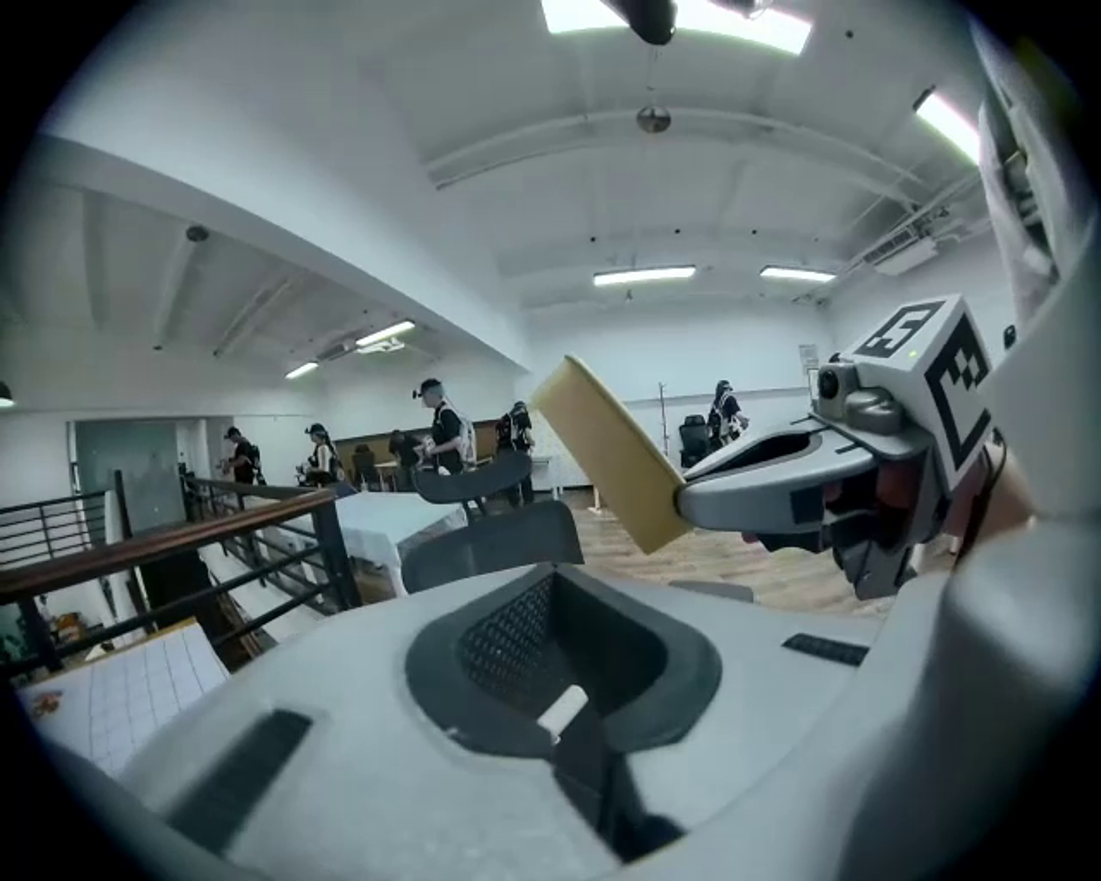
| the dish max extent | 13.9 cm. |
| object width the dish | 4.6 cm. |
